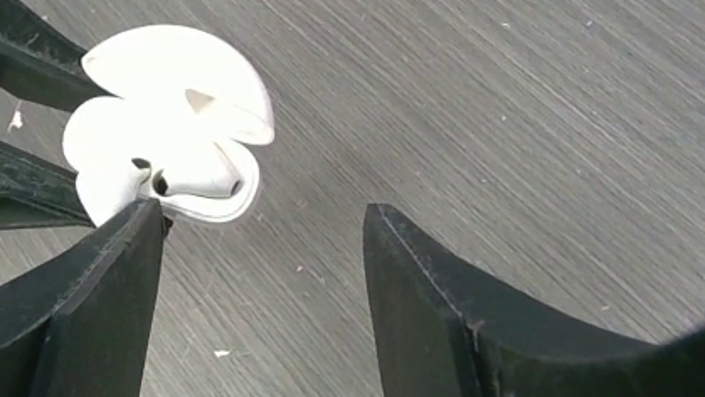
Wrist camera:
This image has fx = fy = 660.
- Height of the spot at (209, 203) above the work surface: 194 millimetres.
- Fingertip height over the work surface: 194 millimetres.
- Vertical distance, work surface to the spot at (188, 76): 206 millimetres.
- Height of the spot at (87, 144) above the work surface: 201 millimetres.
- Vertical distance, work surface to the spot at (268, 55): 0 millimetres.
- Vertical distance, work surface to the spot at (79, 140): 201 millimetres.
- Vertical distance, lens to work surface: 337 millimetres.
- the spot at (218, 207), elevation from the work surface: 194 millimetres.
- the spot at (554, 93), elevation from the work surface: 0 millimetres.
